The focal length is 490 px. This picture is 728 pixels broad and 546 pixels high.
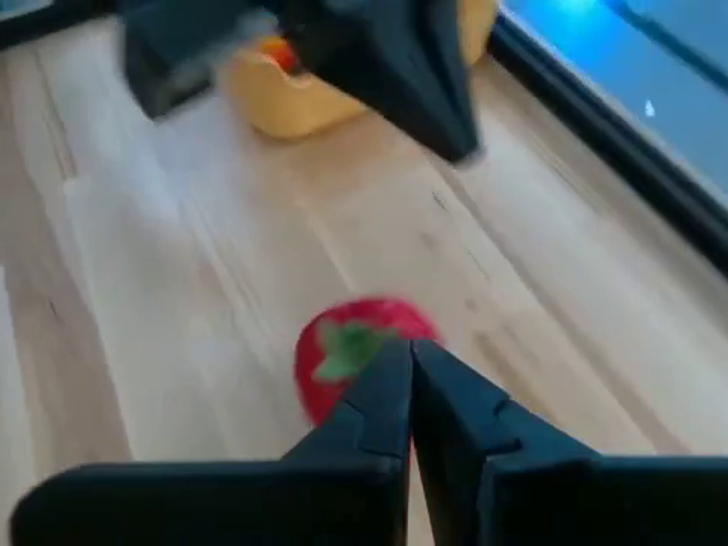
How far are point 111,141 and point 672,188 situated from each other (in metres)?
0.365

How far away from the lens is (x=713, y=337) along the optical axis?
251mm

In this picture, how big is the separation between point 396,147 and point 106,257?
0.194 metres

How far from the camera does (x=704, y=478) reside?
0.034 meters

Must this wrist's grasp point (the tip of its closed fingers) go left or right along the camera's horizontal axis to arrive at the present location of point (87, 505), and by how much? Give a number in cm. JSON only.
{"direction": "left", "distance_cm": 3.1}

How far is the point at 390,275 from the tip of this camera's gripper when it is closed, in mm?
173

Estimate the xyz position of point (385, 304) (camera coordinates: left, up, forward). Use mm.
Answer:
(-9, -13, 199)

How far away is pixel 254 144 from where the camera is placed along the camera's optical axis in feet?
1.107

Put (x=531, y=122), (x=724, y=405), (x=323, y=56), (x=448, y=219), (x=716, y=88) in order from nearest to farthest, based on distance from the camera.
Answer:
1. (x=323, y=56)
2. (x=724, y=405)
3. (x=448, y=219)
4. (x=531, y=122)
5. (x=716, y=88)

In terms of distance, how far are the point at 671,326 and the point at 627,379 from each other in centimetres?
4.1

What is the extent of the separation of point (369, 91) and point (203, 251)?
15.3cm

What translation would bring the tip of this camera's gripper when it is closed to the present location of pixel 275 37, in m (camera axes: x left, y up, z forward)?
(0.041, 0.097, 0.054)

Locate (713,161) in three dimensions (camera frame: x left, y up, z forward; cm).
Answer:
(-95.1, 30.3, 131.8)

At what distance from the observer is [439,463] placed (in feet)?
0.255

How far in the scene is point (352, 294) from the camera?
27.6 centimetres

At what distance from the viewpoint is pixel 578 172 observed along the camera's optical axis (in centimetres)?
31.0

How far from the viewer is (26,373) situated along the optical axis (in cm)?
26.2

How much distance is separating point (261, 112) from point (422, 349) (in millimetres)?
257

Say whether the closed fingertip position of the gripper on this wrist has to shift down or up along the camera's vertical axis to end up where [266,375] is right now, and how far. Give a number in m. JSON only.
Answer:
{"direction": "down", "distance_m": 0.034}

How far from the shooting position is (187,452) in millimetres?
238

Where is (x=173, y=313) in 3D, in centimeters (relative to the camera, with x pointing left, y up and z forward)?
(10.6, -2.3, 27.6)

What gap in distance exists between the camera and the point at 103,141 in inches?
13.65

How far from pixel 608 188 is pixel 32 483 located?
352 mm

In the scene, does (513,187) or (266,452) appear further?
(513,187)

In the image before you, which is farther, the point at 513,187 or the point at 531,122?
the point at 531,122

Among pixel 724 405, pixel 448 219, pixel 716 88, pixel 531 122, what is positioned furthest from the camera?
pixel 716 88

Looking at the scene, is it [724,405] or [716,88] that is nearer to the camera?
[724,405]
